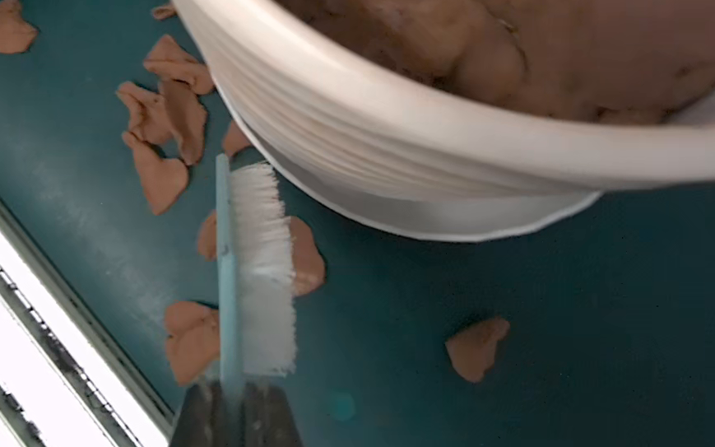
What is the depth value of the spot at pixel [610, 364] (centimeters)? 28.7cm.
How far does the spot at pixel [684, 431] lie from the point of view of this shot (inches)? 11.4in.
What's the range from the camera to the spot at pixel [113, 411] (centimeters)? 25.2cm.
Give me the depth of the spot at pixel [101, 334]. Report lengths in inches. 9.9in.
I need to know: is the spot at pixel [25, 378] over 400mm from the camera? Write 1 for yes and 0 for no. 0
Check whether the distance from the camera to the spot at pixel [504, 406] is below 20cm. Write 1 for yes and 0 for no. 0
